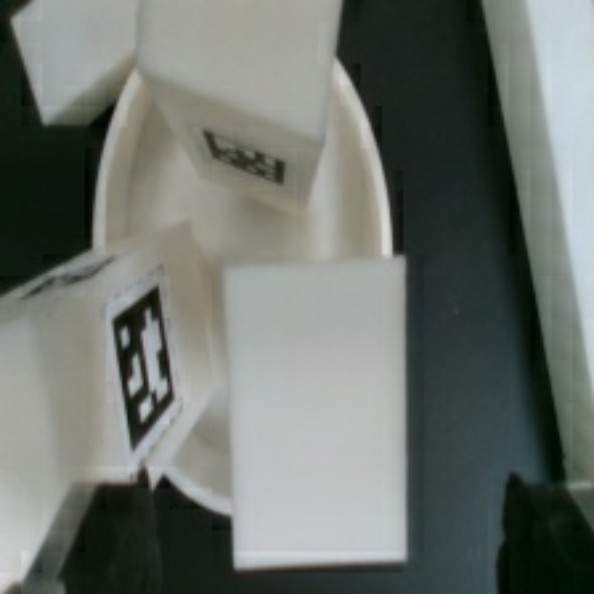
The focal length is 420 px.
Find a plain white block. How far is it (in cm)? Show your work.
Pixel: (319, 351)
Endpoints: (232, 416), (404, 411)
Size in the image = √((404 - 232)² + (416 - 411)²) = 172 px
Physical size ≈ 3.4 cm
Distance from the camera = focal length · physical size / size in the image = 420 · 3.4 / 172 = 8.3 cm
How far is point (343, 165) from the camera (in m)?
0.155
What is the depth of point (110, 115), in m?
0.164
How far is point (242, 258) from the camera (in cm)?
16.7
